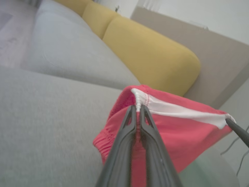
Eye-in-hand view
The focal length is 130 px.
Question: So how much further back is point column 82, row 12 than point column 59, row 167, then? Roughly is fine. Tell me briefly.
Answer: Roughly 220 centimetres.

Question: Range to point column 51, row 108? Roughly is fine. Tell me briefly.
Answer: About 24 centimetres from the camera.

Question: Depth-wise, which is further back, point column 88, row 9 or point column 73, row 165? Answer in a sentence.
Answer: My answer is point column 88, row 9.

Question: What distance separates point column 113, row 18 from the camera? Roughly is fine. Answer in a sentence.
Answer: It's roughly 148 centimetres from the lens.

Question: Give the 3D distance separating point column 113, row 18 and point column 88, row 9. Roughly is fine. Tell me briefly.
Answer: Straight line: 103 centimetres.

